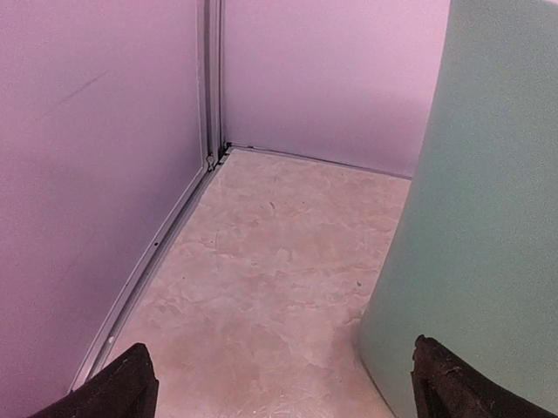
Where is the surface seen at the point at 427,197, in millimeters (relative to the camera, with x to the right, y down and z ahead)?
(75, -6, 143)

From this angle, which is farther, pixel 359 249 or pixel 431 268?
pixel 359 249

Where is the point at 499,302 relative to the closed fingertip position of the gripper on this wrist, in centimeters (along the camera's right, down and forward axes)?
(9.6, -0.9, 1.4)

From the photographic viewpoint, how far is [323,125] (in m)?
0.463

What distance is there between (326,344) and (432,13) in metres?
0.414

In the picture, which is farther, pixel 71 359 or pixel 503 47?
pixel 71 359

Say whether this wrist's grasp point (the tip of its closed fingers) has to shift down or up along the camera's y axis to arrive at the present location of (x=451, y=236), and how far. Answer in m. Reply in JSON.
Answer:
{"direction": "up", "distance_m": 0.038}

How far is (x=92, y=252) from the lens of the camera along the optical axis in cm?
24.7

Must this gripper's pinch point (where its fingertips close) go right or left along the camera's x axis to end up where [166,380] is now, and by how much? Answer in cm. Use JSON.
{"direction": "left", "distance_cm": 9.1}

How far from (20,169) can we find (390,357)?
285 millimetres

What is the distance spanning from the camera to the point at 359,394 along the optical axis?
208 mm

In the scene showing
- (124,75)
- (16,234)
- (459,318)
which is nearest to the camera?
(459,318)

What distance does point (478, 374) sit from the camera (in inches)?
2.47

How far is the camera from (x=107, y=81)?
22.5 centimetres

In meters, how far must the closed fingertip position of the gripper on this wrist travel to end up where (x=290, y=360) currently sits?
0.154

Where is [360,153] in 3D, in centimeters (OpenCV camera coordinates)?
(12.9, -8.9, 47.6)

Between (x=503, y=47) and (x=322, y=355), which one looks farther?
(x=322, y=355)

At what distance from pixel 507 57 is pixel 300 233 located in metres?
0.281

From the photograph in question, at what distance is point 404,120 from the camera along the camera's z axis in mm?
424

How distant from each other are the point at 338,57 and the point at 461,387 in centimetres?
41.6

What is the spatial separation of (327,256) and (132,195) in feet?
0.712

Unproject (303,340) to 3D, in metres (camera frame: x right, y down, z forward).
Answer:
(0.020, 0.111, 0.245)

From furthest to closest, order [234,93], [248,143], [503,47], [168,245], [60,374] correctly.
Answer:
[248,143] → [234,93] → [168,245] → [60,374] → [503,47]

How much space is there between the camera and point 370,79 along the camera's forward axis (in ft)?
1.304

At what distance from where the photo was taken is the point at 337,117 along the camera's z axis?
44.7 cm

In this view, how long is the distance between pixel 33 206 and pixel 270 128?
0.375 meters

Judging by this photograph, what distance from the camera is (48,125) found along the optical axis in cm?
17.2
